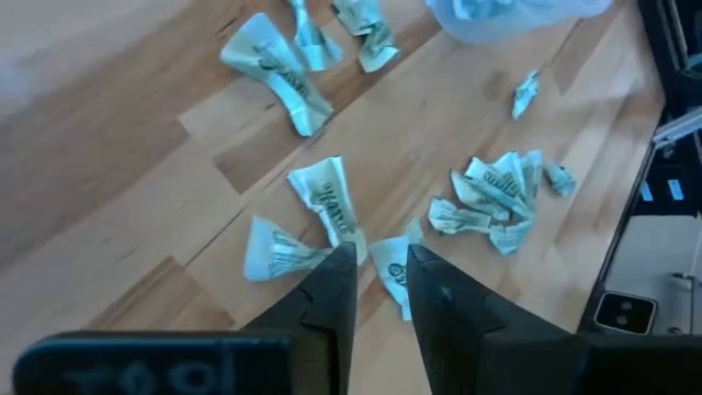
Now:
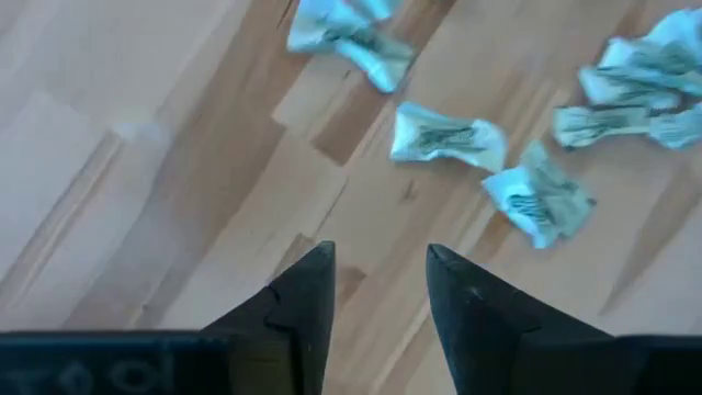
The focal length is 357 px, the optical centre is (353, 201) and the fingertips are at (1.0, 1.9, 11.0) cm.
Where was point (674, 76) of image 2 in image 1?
[508, 197]
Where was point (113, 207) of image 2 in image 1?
out of view
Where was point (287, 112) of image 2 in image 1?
[194, 121]
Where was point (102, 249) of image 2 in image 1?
out of view
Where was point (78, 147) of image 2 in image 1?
out of view
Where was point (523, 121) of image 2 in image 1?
[409, 200]
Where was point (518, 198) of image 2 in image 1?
[397, 266]
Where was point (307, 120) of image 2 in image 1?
[216, 135]
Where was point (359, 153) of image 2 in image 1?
[261, 185]
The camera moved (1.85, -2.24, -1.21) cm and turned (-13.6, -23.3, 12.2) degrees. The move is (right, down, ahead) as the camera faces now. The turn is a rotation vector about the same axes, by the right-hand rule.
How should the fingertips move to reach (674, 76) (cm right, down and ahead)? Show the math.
Same point in image 1: (508, 197)
Lens distortion: small
Corrected for the turn = (508, 197) rotated by (13.6, 23.3, -12.2) degrees = (730, 26)
Disparity in x = 730 - 674 = 56 px
Pixels from centre = 730 - 353 = 377 px
Depth = (focal length * move right - pixels from centre * move ahead) / disparity = (357 * 1.85 - 377 * (-1.21)) / 56 = (660.45 - (-456.17)) / 56 = 1116.62 / 56 = 19.9 cm
Right of the camera ~ 18.1 cm
Down from the camera ~ -7.1 cm
Offset = (right, down, depth) - fingertips = (18.1, -7.1, 19.9) - (1.0, 1.9, 11.0) = (17.1, -9.0, 8.9) cm
Is that point where the fingertips would close? no
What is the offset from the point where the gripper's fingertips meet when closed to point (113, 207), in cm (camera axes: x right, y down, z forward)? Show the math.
Same point in image 1: out of view, so can't triangulate
Depth ~ 16.3 cm
Right of the camera = (x - centre x) * depth / focal length = (113 - 353) * 16.3 / 357 = -11.0 cm
Down from the camera = (y - centre y) * depth / focal length = (207 - 201) * 16.3 / 357 = 0.3 cm
Offset = (right, down, depth) - fingertips = (-11.0, 0.3, 16.3) - (1.0, 1.9, 11.0) = (-12.0, -1.6, 5.3) cm
Is that point where the fingertips would close? no
